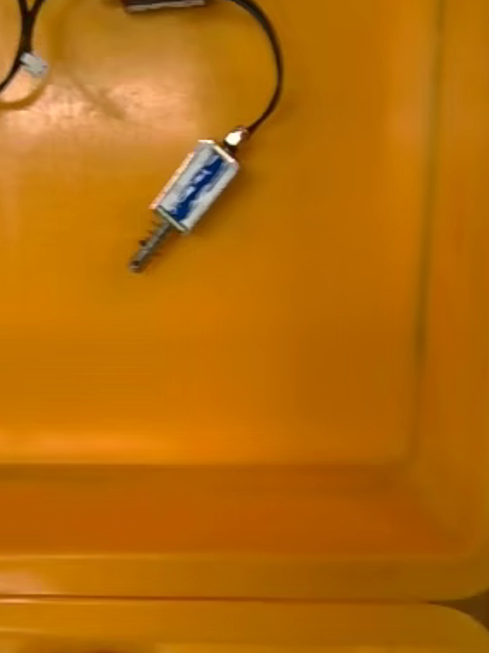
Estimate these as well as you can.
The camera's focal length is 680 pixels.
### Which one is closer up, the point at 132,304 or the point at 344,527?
The point at 344,527.

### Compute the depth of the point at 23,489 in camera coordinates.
24.8 centimetres.

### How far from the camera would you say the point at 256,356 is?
25.8 centimetres.

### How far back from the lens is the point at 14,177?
24.7 centimetres.

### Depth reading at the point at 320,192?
24.8 centimetres.

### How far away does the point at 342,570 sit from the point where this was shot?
20.2 centimetres.

